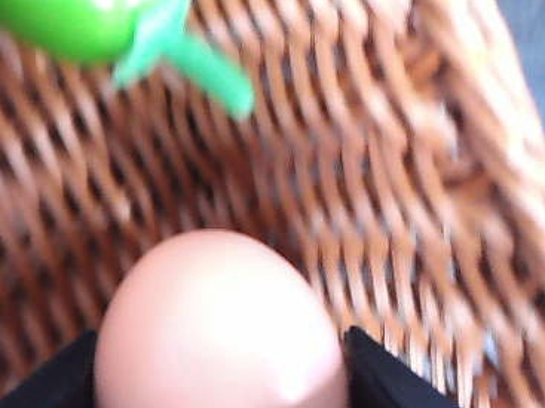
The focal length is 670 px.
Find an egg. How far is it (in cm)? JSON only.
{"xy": [222, 389], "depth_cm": 9.2}
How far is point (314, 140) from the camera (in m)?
0.123
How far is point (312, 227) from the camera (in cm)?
13.1
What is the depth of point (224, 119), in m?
0.129
